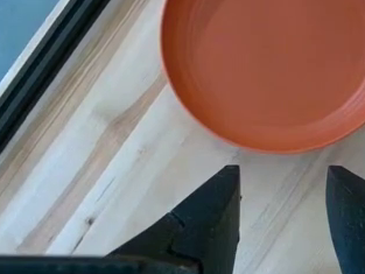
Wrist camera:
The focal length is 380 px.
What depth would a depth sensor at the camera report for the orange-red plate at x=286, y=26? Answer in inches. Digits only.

12.1

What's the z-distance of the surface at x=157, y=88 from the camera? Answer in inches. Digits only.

13.8

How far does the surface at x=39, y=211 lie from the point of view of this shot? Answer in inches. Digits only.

14.9

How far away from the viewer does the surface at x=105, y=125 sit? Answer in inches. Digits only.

14.3

